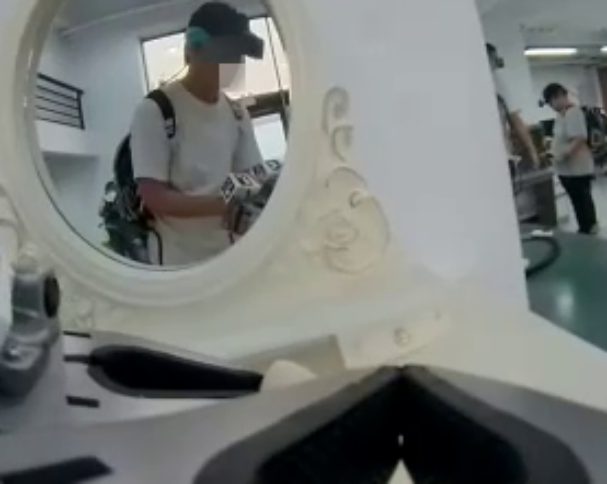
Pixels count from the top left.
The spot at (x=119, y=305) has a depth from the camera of 55.3 cm.
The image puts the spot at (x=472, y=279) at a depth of 62.6 cm.
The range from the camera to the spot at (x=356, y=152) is 53.4 cm.
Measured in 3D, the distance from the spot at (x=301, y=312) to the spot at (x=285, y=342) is 8.9 cm.
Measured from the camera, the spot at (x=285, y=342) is 45.1 cm away.
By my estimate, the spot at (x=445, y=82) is 54.9 cm from the camera.
